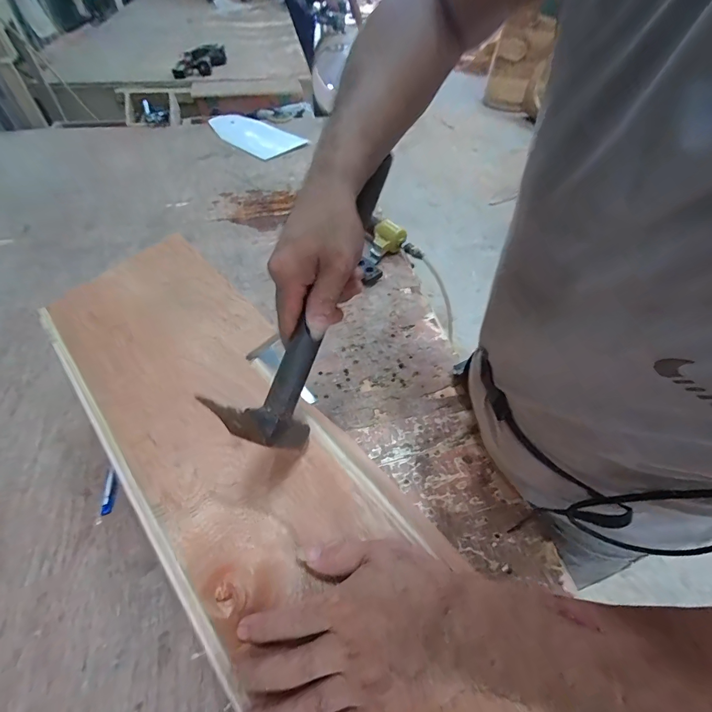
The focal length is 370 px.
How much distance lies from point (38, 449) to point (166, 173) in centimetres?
83.3

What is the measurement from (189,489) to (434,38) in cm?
45.5

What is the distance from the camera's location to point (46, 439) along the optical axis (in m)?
0.54

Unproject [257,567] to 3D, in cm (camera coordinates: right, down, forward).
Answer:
(-8.3, 17.7, 30.7)

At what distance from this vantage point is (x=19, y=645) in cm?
39.0

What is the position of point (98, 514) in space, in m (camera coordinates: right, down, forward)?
(-0.342, 0.210, 0.485)

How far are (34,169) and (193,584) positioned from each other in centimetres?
128.4

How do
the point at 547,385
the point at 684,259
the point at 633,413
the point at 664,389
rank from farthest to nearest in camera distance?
the point at 547,385, the point at 633,413, the point at 664,389, the point at 684,259

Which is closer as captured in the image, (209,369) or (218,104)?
(209,369)

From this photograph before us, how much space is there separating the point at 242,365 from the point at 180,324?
10.8cm

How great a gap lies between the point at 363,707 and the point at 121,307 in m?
0.49

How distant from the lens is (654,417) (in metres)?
0.22

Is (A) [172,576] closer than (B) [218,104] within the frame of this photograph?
Yes

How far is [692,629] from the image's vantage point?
0.20 m

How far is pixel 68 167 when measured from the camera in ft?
3.29

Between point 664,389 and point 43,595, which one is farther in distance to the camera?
point 43,595

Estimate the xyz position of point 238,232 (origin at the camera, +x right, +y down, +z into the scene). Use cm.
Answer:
(-28.5, -29.9, 88.8)

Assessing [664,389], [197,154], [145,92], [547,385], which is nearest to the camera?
[664,389]

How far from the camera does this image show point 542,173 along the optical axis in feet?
0.76

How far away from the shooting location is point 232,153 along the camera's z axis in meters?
1.13

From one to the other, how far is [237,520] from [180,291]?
1.020 feet

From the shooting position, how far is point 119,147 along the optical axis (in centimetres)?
112.0

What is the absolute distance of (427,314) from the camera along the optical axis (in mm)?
733
